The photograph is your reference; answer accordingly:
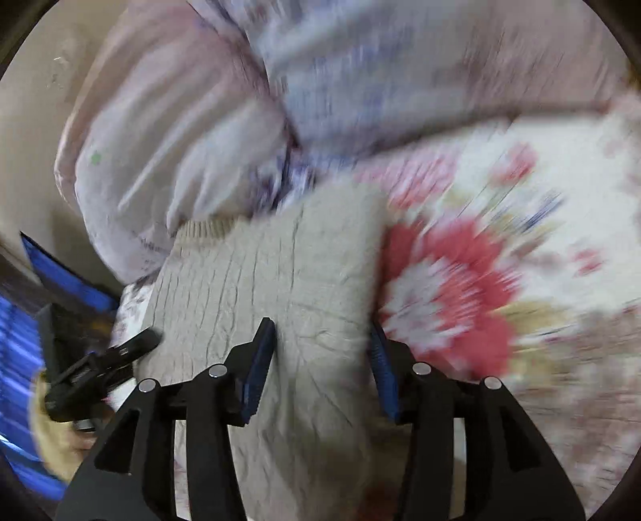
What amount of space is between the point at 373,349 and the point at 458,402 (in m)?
0.047

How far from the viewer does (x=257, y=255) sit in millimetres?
180

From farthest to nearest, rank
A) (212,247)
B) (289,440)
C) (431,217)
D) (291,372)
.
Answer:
(212,247), (431,217), (291,372), (289,440)

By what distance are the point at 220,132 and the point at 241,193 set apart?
0.227 ft

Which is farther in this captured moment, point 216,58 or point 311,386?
point 216,58

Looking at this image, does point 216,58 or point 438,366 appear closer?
point 438,366

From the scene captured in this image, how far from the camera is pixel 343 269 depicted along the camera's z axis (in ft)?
0.438

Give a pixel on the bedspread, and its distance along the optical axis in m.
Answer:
(521, 209), 0.128 m

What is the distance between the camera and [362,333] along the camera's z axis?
112mm

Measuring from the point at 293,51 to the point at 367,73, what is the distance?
6.8cm

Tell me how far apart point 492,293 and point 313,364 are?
10.7 cm

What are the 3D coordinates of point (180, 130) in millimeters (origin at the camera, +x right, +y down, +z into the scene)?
(-149, -134, 204)

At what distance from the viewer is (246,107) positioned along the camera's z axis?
209mm

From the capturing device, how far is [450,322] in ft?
0.402

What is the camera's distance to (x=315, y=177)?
240 mm

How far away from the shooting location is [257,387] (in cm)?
8.3

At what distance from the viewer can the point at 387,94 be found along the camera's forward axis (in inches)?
6.68

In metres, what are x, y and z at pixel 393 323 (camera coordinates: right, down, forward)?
(0.042, 0.038, 0.136)
